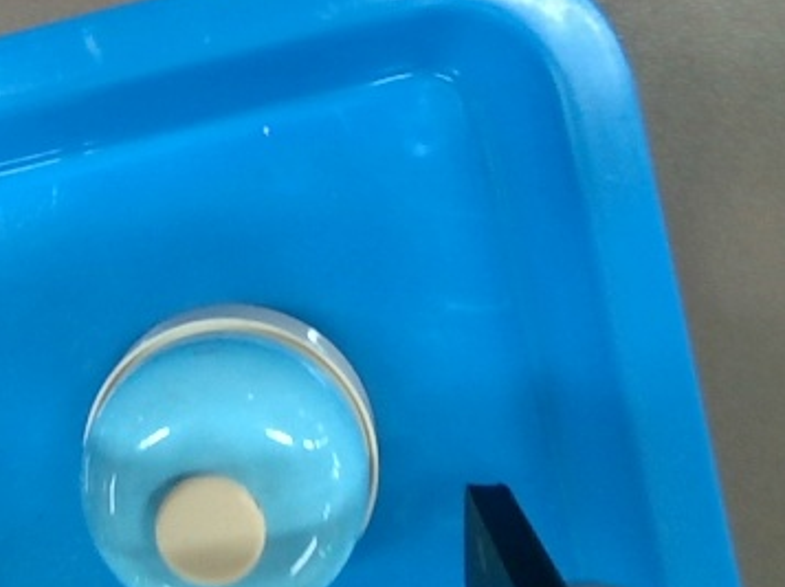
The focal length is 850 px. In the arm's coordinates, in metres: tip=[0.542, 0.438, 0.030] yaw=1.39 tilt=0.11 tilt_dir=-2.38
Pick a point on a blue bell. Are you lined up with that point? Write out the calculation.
Blue bell: pixel (227, 493)
Going straight down, the gripper lands at: (213, 502)
Gap right in the picture ≈ 0.005 m
Gap up in the picture ≈ 0.007 m
Picture right, in the arm's axes = (cos(yaw), sin(yaw)) = (cos(1.39), sin(1.39)) = (0.180, 0.984)
Picture up, in the arm's axes = (-sin(yaw), cos(yaw)) = (-0.984, 0.180)
Move = gap right * picture right + gap up * picture up = 0.005 * (0.180, 0.984) + 0.007 * (-0.984, 0.180) = (-0.006, 0.006) m
New position = tip + move = (0.542, 0.438) + (-0.006, 0.006) = (0.536, 0.444) m
Distance to move = sqrt((-0.006)^2 + 0.006^2) = 0.008 m
Lined up (within 0.02 m)? 0.008 < 0.02, so yes
